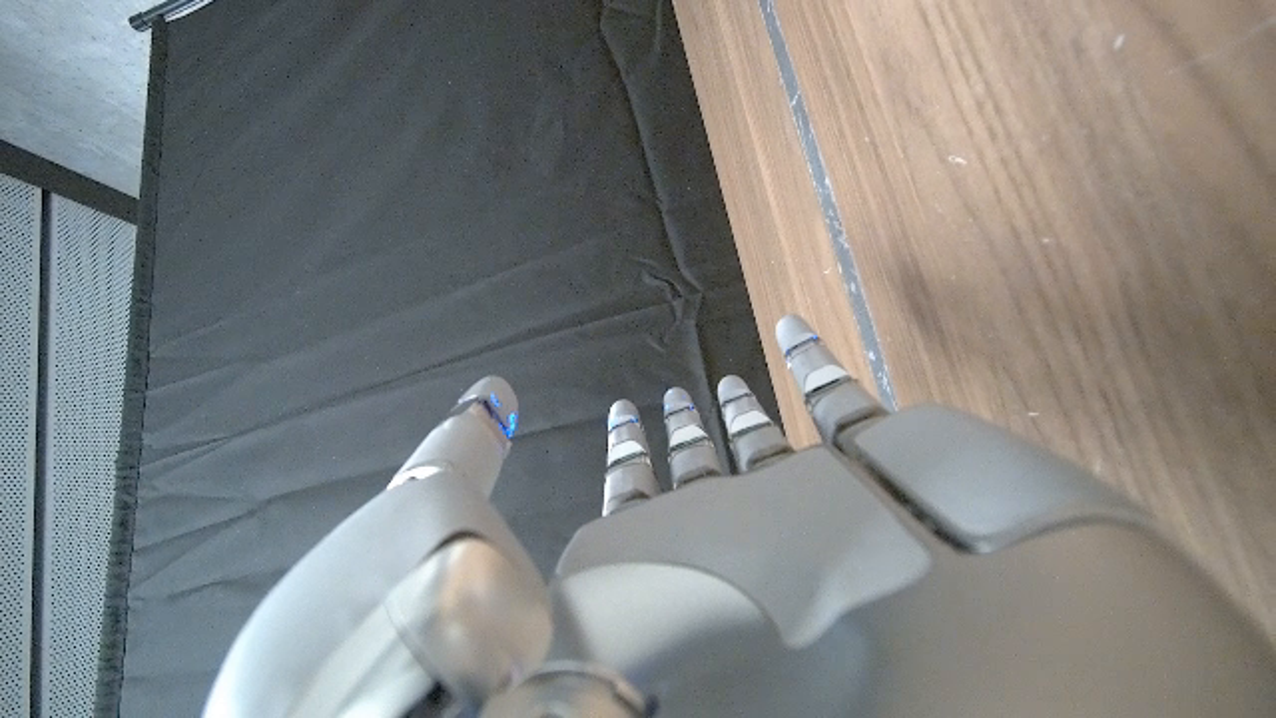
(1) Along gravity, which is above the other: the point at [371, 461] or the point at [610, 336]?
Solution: the point at [371, 461]
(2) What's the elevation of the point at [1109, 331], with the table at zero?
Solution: 0.0 inches
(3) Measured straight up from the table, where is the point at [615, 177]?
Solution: 4.8 inches
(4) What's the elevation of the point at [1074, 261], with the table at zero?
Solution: 0.0 inches
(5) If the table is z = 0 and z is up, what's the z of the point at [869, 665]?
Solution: 3.9 inches
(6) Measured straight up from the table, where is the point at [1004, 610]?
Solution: 3.3 inches
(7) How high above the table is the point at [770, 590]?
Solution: 4.2 inches
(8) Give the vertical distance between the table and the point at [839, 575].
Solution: 3.9 inches
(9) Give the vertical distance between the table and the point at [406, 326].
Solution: 16.6 inches
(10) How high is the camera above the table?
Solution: 4.5 inches
